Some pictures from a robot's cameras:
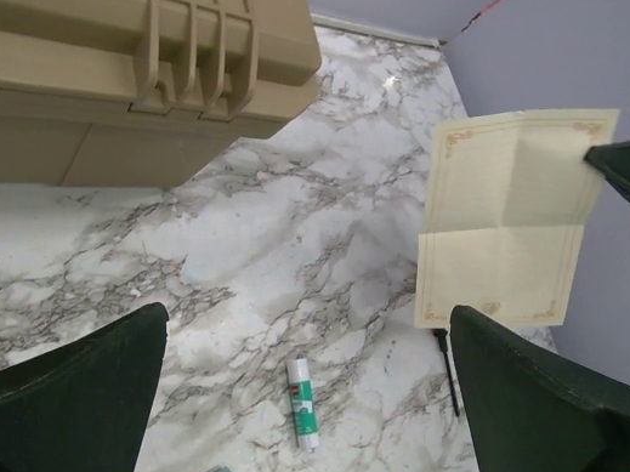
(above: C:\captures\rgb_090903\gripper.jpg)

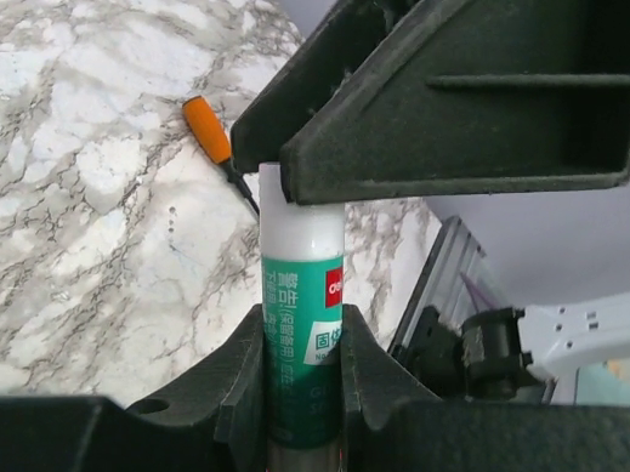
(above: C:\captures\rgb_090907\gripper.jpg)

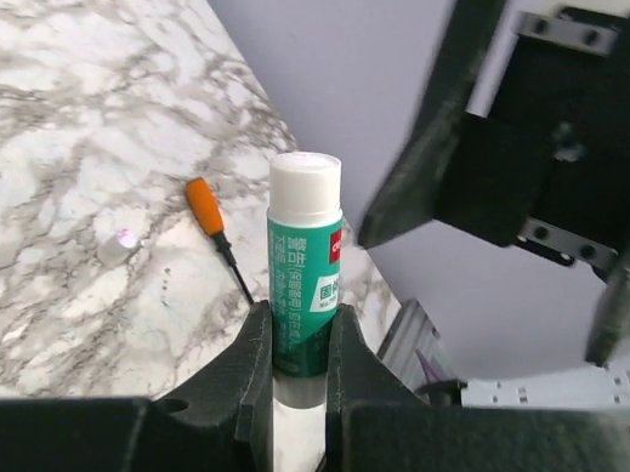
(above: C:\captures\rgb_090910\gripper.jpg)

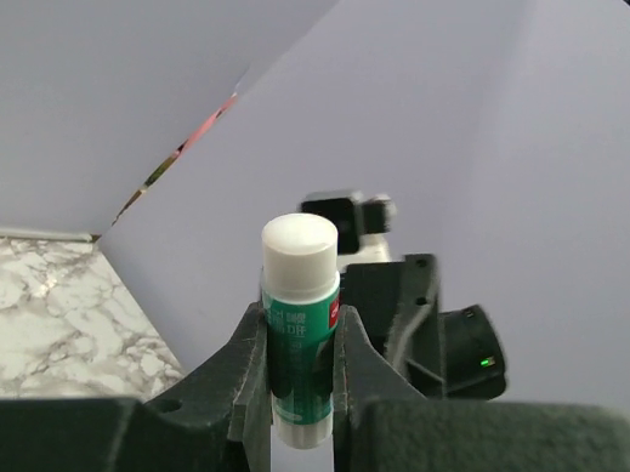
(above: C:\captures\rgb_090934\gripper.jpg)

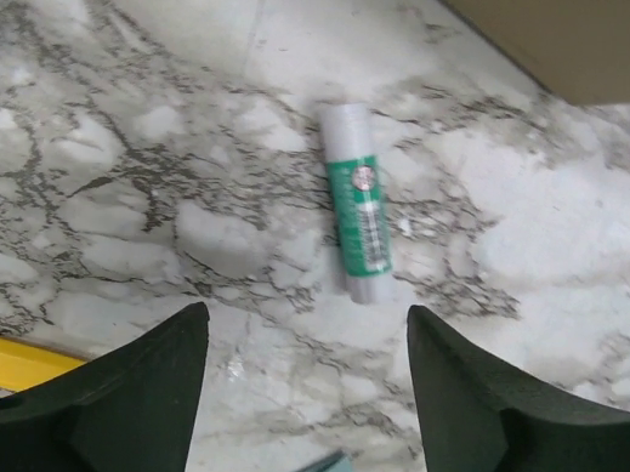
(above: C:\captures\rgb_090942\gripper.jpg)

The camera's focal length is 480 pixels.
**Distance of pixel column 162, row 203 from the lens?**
approx. 177mm

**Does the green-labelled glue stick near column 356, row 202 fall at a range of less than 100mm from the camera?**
no

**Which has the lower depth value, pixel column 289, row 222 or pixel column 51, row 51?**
pixel column 51, row 51

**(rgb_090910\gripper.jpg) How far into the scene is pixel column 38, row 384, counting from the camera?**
approx. 354mm

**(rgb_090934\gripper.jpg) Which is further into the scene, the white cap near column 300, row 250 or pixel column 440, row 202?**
pixel column 440, row 202

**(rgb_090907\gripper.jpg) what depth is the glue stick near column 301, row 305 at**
approx. 107mm

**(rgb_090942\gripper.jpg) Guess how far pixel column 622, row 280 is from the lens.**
approx. 283mm

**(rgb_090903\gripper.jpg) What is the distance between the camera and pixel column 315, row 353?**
approx. 481mm

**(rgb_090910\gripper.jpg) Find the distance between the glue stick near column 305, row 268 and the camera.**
approx. 121mm

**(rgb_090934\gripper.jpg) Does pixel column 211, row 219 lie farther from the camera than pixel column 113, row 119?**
yes

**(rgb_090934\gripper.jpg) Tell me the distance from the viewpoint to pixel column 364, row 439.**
approx. 32mm

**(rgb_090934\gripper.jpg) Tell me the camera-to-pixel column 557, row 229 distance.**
approx. 722mm

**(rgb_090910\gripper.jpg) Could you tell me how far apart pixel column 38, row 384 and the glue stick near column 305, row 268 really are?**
approx. 326mm

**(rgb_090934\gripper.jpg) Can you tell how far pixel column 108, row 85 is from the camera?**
approx. 696mm

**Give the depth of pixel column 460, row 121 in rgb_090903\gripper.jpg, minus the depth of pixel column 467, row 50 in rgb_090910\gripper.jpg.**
173mm

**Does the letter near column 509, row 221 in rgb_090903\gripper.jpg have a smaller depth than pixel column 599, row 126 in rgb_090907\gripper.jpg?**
no

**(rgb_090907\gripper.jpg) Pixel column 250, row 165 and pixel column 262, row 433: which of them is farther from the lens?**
pixel column 250, row 165

